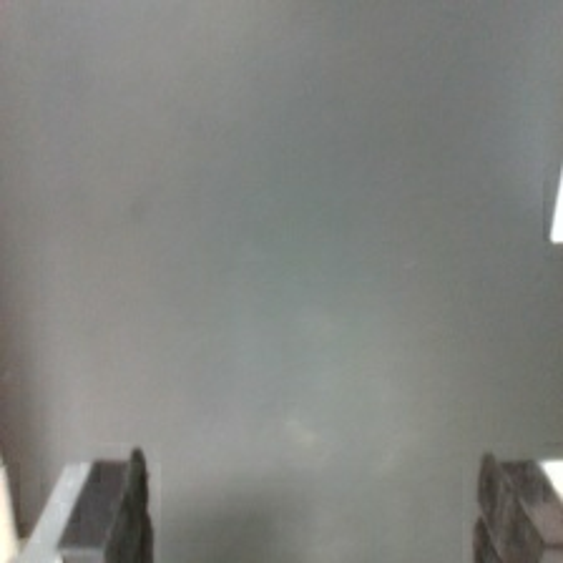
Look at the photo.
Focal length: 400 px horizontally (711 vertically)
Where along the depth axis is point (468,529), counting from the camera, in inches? 7.3 inches from the camera.
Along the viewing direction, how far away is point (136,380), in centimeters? Looks like 15.5 centimeters.
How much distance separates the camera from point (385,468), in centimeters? I'd say 17.4 centimeters.
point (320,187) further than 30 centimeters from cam Nope
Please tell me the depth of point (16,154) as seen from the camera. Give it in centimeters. The depth is 13.2 centimeters.
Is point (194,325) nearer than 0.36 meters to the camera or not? Yep
